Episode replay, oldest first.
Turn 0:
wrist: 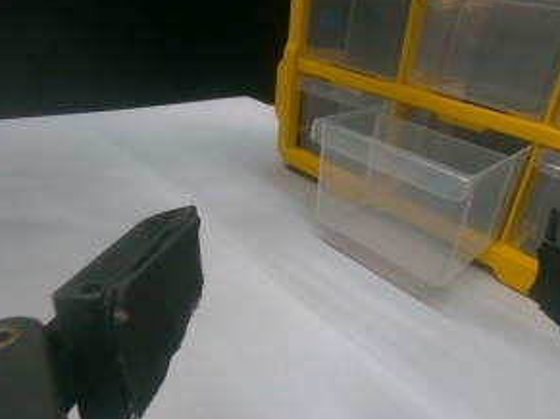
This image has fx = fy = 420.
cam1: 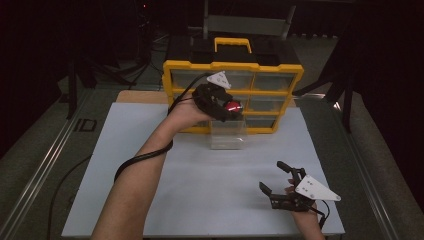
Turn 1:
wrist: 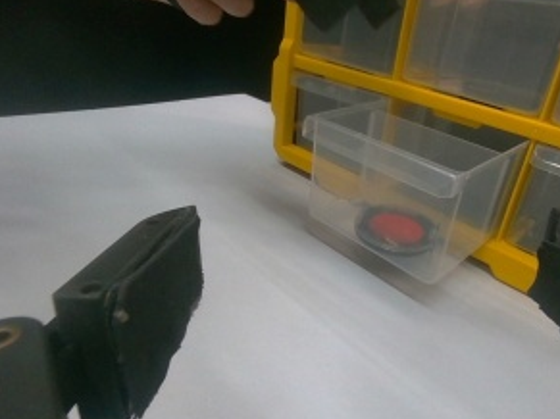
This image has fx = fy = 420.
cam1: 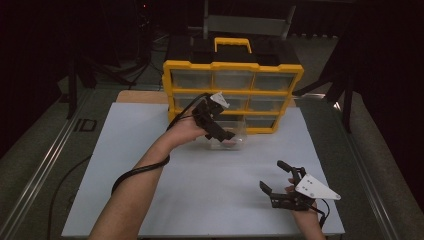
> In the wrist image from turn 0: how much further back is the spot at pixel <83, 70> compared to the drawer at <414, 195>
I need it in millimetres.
331
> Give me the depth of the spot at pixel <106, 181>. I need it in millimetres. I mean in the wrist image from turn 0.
418
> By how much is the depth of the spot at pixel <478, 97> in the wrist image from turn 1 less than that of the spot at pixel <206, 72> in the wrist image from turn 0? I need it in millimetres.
395
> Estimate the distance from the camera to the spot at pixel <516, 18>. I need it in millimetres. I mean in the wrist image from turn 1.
257
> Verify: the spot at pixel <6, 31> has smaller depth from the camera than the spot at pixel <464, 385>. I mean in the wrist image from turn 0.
no
